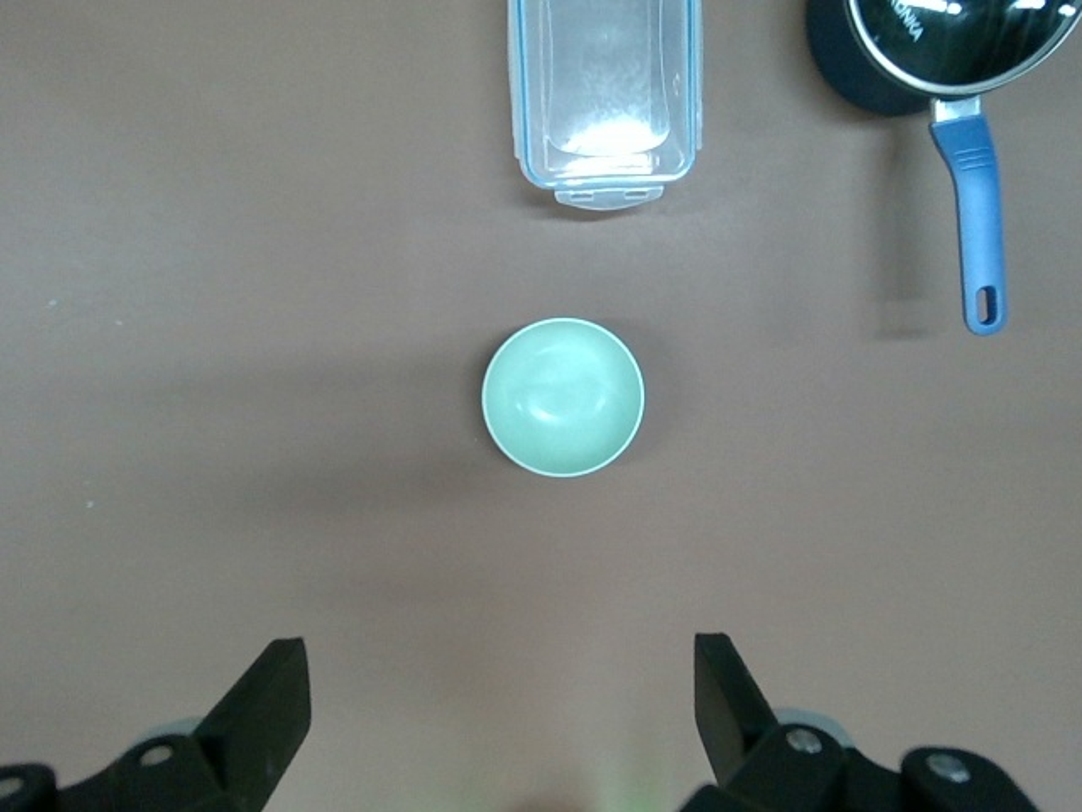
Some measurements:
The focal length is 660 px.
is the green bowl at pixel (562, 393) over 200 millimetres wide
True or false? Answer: False.
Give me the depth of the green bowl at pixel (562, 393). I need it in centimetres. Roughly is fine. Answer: About 58 centimetres.
